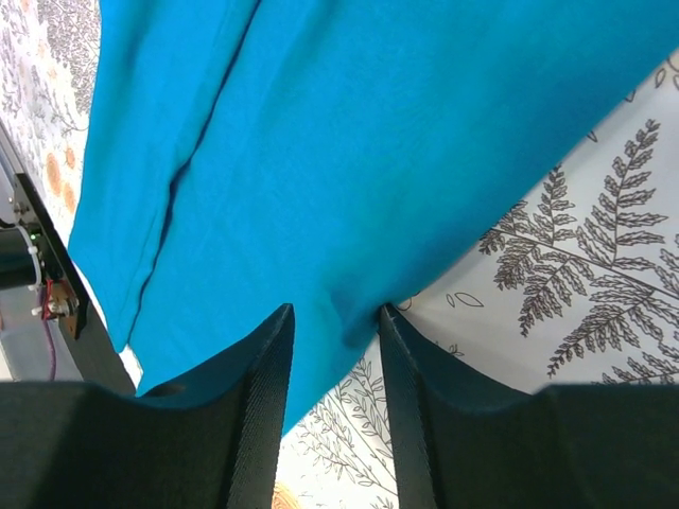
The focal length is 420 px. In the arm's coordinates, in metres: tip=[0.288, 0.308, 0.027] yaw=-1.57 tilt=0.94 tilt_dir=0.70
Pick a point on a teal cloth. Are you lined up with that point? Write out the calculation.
Teal cloth: at (310, 154)
Spot straight below the gripper: (352, 306)
Error right in the picture: about -0.019 m
Error up in the picture: about 0.056 m
Picture right, in the arm's axes = (cos(yaw), sin(yaw)) = (cos(-1.57), sin(-1.57)) = (0.001, -1.000)
Picture up, in the arm's axes = (-sin(yaw), cos(yaw)) = (1.000, 0.001)
Move = error right * picture right + error up * picture up = -0.019 * (0.001, -1.000) + 0.056 * (1.000, 0.001) = (0.056, 0.019) m
Target = tip + move = (0.288, 0.308) + (0.056, 0.019) = (0.344, 0.327) m
Distance to move = sqrt(0.056^2 + 0.019^2) = 0.059 m
Lined up (within 0.02 m)? 0.059 >= 0.02, so no
